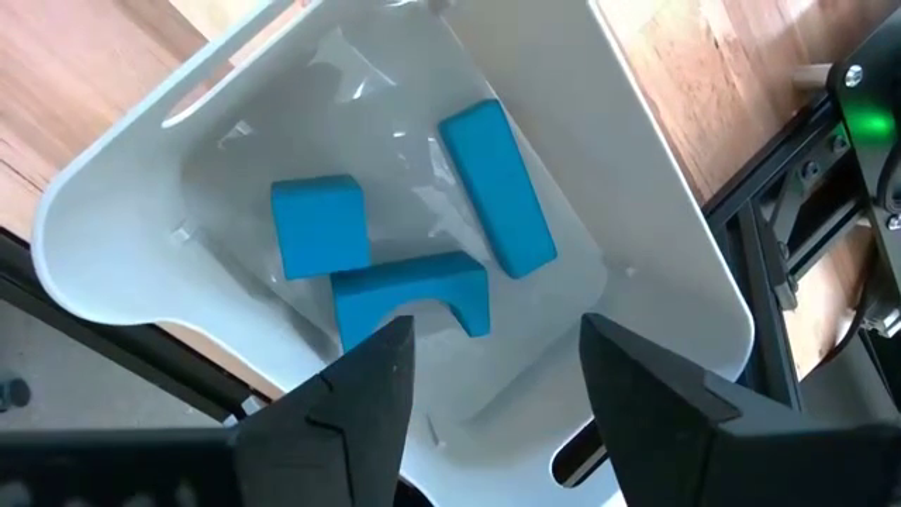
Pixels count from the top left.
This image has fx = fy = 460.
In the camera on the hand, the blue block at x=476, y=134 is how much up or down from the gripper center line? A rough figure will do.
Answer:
Up 0.04 meters.
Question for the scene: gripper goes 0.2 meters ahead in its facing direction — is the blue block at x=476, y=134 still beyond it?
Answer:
No.
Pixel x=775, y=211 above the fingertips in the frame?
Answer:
Yes.
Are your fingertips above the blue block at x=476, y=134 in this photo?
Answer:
No.
